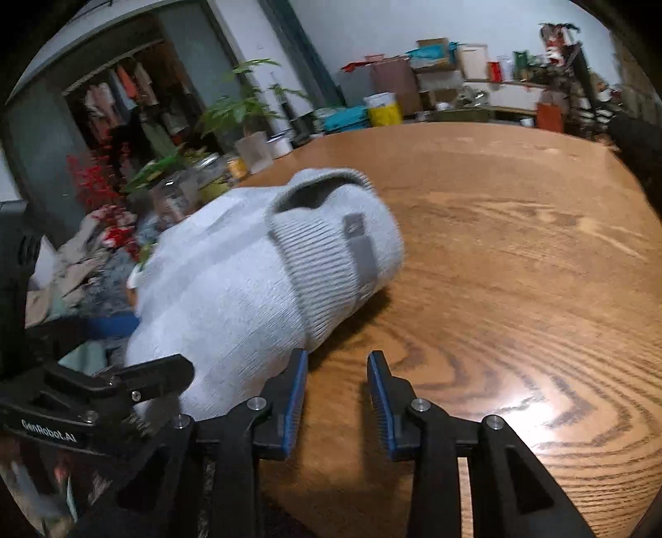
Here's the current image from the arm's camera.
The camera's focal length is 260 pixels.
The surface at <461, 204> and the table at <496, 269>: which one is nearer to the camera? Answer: The table at <496, 269> sits closer.
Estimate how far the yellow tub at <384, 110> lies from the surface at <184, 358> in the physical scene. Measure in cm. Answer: About 229.9 cm.
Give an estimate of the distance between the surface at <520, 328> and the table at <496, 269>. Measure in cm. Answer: That's roughly 5.3 cm.
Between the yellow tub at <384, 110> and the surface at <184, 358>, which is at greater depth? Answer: That's the yellow tub at <384, 110>.
